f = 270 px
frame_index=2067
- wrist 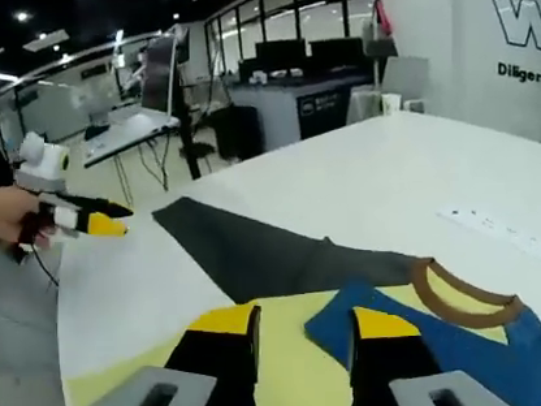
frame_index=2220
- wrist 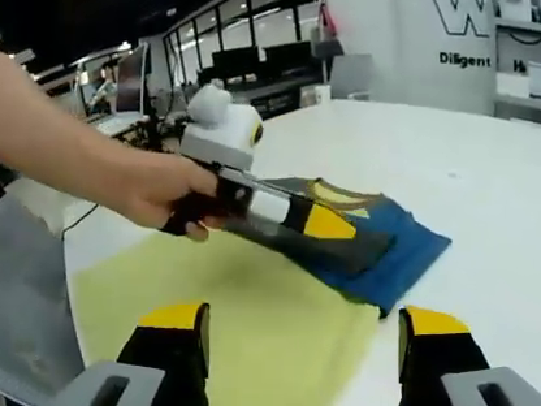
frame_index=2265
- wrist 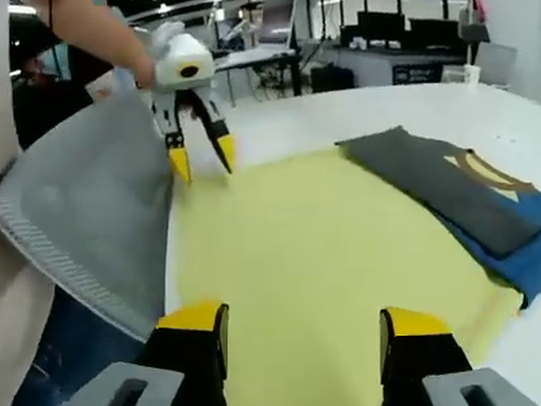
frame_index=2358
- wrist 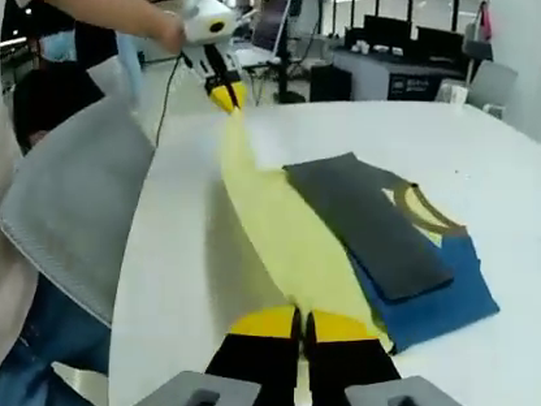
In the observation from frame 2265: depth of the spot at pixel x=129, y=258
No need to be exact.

23 centimetres

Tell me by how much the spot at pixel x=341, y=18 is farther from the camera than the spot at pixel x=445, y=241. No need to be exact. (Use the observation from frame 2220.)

195 centimetres

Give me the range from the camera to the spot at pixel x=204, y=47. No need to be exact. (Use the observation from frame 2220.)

521 centimetres

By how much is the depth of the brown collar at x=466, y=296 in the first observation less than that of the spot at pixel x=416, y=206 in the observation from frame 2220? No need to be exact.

14 centimetres

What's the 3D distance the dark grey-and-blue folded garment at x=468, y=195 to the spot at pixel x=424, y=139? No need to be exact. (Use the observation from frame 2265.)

18 centimetres

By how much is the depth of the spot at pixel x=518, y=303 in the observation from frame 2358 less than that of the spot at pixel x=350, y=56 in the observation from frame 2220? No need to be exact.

197 centimetres

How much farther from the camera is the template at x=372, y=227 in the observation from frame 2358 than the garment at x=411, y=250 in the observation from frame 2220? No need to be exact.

6 centimetres

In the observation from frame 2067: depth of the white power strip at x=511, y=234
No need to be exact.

29 centimetres

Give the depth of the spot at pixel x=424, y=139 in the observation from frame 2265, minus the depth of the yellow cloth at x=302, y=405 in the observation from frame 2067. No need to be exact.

23 centimetres

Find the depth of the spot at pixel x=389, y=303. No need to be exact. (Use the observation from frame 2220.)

23 centimetres

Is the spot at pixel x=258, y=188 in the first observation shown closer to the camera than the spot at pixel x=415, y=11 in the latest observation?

yes

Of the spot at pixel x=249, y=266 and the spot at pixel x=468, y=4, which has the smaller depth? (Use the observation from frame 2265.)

the spot at pixel x=249, y=266

